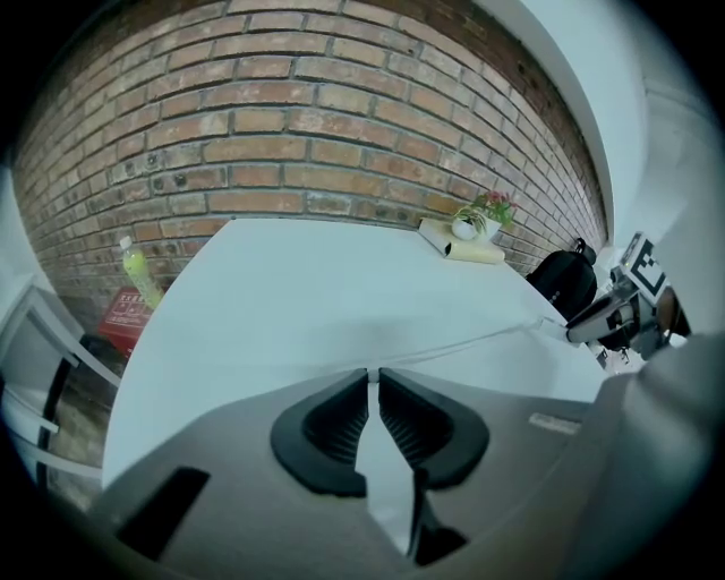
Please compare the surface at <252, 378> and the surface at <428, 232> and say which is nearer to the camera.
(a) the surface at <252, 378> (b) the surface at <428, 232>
(a)

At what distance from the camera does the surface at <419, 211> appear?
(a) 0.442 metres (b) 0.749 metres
(a)

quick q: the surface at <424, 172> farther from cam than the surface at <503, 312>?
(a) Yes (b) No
(a)

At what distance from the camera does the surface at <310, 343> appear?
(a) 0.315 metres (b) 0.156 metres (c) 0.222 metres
(b)

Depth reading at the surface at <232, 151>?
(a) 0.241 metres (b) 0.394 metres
(a)

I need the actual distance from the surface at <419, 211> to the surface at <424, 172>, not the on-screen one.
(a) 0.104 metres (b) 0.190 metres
(a)

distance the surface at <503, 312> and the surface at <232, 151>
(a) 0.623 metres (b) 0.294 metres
(a)

